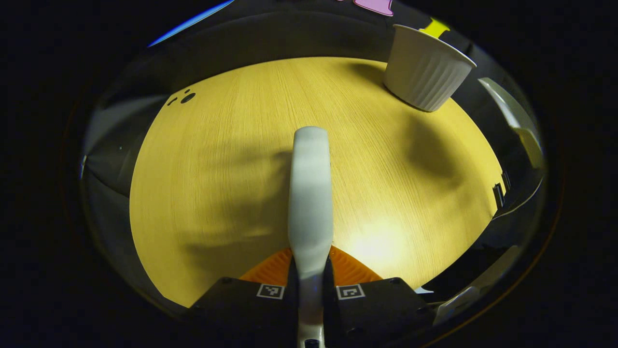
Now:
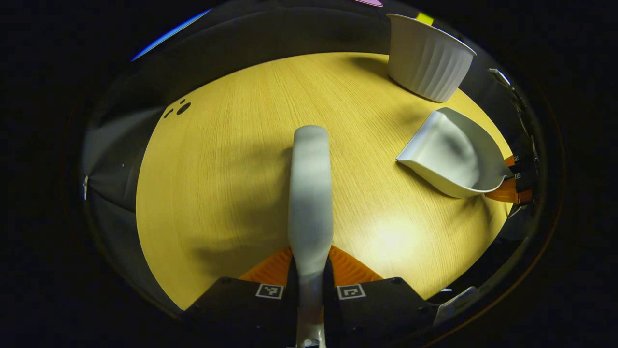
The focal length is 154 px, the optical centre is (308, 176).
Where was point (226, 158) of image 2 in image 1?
[226, 149]
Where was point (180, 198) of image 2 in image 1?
[177, 184]
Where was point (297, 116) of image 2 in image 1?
[295, 115]
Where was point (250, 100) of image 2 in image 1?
[252, 97]
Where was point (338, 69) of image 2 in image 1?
[336, 74]
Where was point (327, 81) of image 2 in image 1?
[325, 85]
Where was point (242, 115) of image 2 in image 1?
[243, 111]
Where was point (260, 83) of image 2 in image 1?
[263, 81]
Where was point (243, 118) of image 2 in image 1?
[244, 113]
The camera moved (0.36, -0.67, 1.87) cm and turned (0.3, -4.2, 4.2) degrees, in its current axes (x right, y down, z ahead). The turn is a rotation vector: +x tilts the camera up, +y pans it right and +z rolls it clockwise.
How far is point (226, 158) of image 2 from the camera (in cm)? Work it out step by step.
In image 1: (226, 149)
Lens distortion: too large to triangulate
Depth ≈ 17.1 cm
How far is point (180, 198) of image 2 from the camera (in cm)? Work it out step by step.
In image 1: (177, 184)
Lens distortion: too large to triangulate
Depth ≈ 15.4 cm
